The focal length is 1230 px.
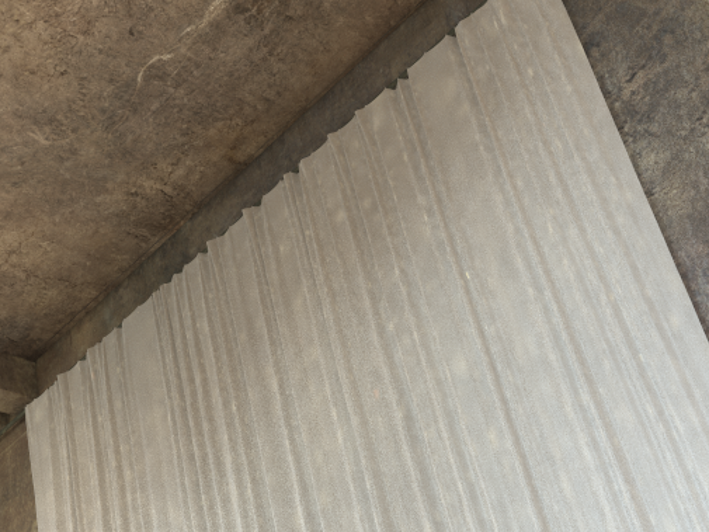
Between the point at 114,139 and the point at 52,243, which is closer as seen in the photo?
the point at 114,139

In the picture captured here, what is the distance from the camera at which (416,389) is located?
992cm

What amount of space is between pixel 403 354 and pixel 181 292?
3.35 m

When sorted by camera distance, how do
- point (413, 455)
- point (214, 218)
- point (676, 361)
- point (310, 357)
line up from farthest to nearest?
point (214, 218) > point (310, 357) > point (413, 455) > point (676, 361)

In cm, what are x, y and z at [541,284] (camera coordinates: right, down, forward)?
(139, 15, 943)

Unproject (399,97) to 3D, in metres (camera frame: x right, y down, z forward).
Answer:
(0.39, -1.47, 11.29)

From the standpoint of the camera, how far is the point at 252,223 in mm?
12124

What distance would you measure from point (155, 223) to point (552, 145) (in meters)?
4.97

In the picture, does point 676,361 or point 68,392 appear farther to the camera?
point 68,392

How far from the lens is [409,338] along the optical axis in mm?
10175

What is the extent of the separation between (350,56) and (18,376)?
5613 millimetres

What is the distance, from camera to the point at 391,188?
11.0m

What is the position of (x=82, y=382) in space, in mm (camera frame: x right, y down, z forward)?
(-3014, 1277, 13460)

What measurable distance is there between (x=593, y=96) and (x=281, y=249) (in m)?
3.40

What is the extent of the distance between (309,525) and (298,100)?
4.25m

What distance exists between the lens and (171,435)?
39.5 ft

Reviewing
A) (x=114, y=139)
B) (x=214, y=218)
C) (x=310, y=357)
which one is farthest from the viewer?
(x=214, y=218)

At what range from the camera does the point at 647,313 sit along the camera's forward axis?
8661 millimetres

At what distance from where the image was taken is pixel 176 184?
12.8m

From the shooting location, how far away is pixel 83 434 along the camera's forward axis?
1316 centimetres

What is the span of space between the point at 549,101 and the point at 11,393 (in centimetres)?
741

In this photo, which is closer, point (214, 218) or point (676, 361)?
point (676, 361)

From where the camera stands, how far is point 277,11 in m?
11.3
